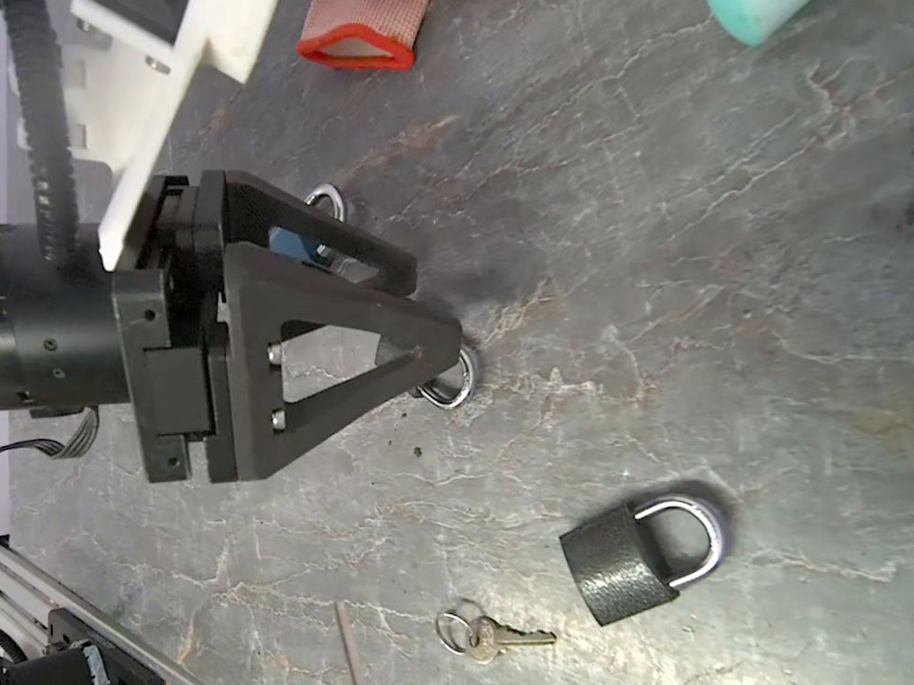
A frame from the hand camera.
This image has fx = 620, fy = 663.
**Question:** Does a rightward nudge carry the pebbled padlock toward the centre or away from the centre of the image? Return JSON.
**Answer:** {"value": "away from the centre"}

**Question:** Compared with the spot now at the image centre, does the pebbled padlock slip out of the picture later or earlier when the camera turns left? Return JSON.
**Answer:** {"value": "earlier"}

